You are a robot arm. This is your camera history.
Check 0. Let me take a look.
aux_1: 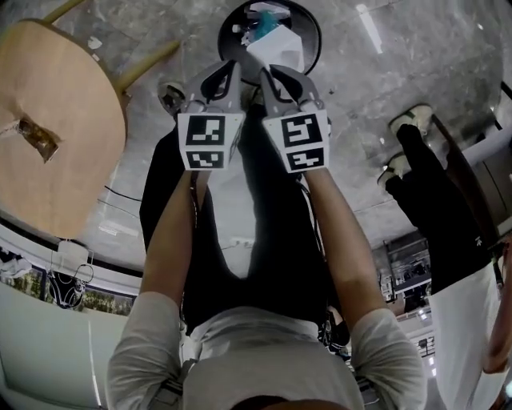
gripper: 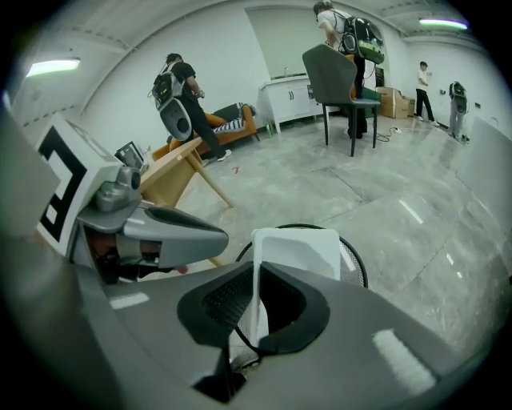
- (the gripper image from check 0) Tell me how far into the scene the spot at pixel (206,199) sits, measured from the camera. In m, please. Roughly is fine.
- Around 0.9 metres.
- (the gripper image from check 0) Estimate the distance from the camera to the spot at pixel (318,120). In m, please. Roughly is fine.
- Roughly 1.9 metres from the viewpoint.
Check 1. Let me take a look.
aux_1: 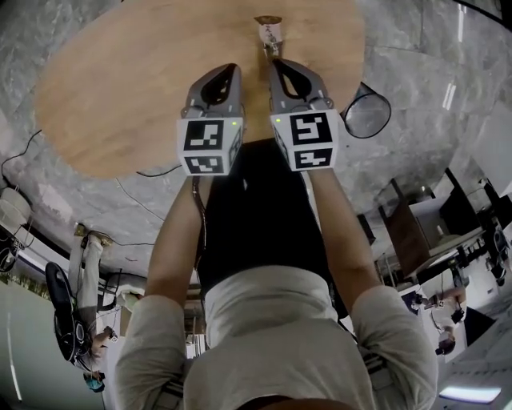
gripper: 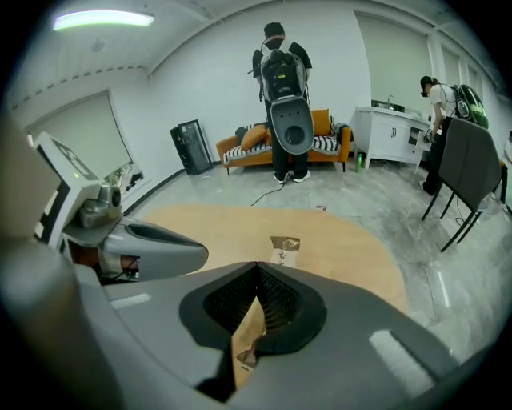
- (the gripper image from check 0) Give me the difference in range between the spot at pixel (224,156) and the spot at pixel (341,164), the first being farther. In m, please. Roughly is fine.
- The spot at pixel (224,156) is farther by 0.8 metres.
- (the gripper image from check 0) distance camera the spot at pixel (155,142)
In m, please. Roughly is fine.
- Depth: 1.8 metres.
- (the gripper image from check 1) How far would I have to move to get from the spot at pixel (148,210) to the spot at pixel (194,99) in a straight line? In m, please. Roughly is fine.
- It's about 2.2 metres.
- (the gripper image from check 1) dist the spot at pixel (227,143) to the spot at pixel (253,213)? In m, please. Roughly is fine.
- About 1.7 metres, straight-line.
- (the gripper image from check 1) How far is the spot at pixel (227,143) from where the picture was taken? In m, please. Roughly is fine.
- Its depth is about 1.7 metres.
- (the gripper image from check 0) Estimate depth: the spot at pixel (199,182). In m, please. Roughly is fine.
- Maybe 1.2 metres.
